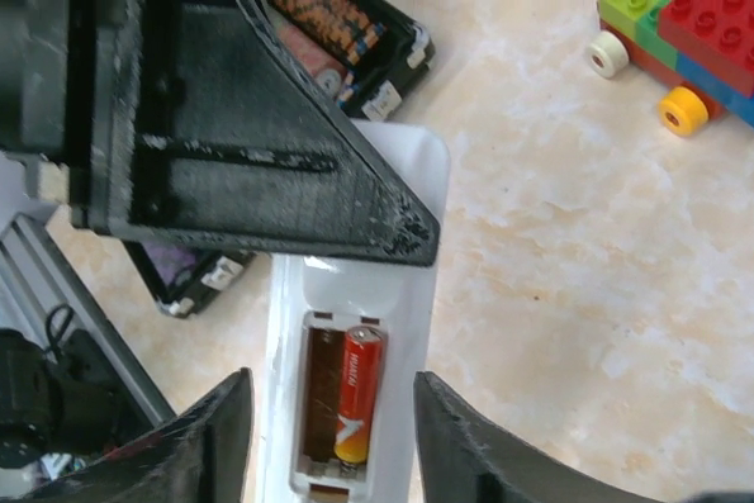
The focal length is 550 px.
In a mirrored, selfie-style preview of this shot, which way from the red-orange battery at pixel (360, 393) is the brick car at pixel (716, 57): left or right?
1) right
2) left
2
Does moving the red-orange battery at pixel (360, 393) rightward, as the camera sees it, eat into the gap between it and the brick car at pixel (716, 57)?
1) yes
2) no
1
